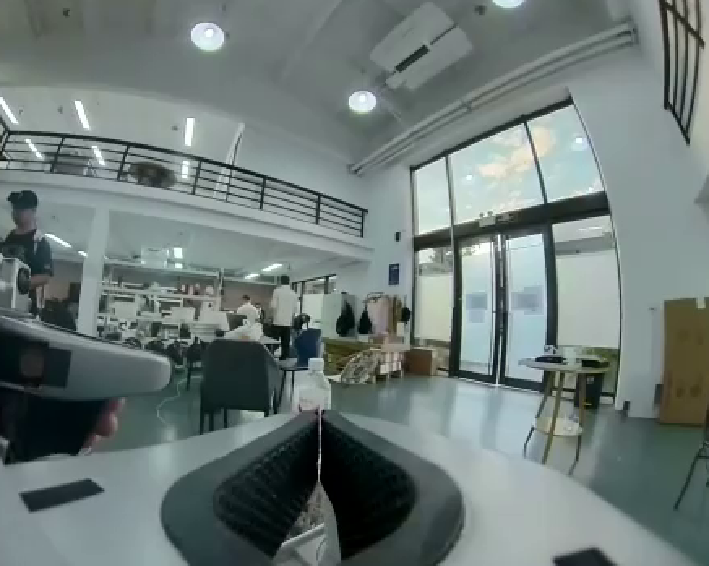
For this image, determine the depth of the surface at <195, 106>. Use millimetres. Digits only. 3231
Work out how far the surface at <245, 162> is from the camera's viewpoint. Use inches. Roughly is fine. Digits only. 160
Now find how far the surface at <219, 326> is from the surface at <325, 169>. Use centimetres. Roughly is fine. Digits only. 428
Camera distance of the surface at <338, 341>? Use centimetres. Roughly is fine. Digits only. 406
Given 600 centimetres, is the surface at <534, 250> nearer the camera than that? Yes.
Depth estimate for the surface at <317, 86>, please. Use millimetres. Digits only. 4044
